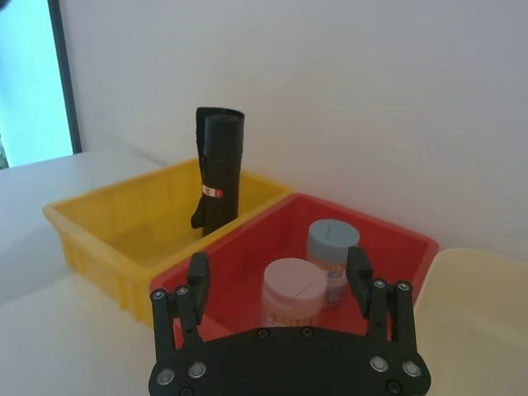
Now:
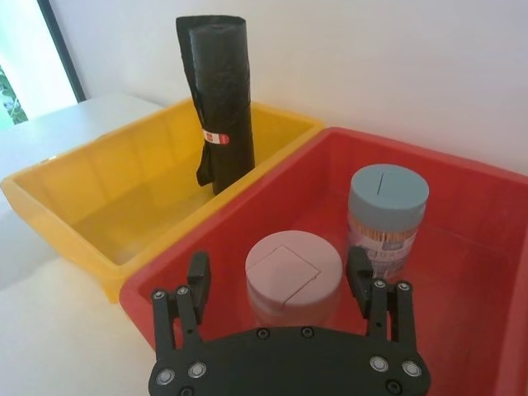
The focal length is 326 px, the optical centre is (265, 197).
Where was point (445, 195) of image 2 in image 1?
[375, 246]
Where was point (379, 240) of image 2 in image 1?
[326, 269]
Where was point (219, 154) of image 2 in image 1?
[212, 205]
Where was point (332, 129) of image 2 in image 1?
[298, 194]
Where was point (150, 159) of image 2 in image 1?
[152, 205]
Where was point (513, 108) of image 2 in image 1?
[417, 190]
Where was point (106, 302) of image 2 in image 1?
[116, 308]
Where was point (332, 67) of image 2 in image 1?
[300, 150]
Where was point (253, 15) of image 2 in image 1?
[246, 107]
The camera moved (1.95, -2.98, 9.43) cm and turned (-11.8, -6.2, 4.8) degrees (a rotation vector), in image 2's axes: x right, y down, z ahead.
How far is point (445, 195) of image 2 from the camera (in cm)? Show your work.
Match in image 1: (375, 246)
Lens distortion: small
Without the rotation = (375, 246) rotated by (11.8, 6.2, -4.8) degrees = (416, 168)
Parallax in x = 416 - 445 = -29 px
Pixels from centre = 416 - 265 = 151 px
Depth = (focal length × move right - pixels from centre × move ahead) / parallax = (326 × 1.95 - 151 × 9.43) / (-29) = (635.7 - 1423.93) / (-29) = -788.23 / (-29) = 27.2 cm
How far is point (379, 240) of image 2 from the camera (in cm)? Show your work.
Match in image 1: (326, 269)
Lens distortion: small
Without the rotation = (326, 269) rotated by (11.8, 6.2, -4.8) degrees = (365, 195)
Parallax in y = 195 - 240 = -45 px
Pixels from centre = 195 - 197 = -2 px
Depth = (focal length × move down - pixels from centre × move ahead) / parallax = (326 × (-2.98) - (-2) × 9.43) / (-45) = (-971.48 - (-18.86)) / (-45) = -952.62 / (-45) = 21.2 cm
